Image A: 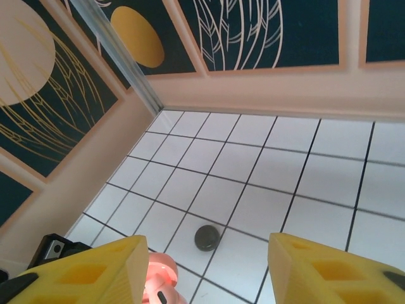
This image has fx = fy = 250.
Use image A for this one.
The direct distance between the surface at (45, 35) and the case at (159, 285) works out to 690 mm.
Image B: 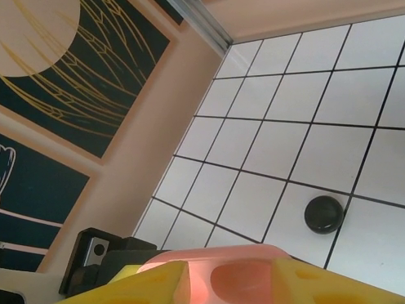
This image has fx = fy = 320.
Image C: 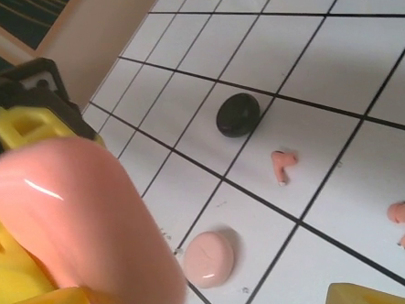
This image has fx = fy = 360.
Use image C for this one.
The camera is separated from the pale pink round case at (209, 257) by 310 mm.
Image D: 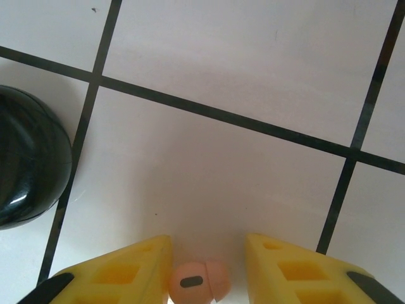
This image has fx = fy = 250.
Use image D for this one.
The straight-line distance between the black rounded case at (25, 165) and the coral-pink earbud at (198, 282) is 68 mm.
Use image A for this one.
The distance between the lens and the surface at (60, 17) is 626 mm.
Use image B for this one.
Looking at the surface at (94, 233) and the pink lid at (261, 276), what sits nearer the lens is the pink lid at (261, 276).
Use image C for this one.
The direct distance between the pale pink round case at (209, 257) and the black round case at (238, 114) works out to 144 mm.
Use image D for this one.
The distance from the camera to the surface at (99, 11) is 93 mm.
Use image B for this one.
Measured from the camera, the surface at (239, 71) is 696 mm away.
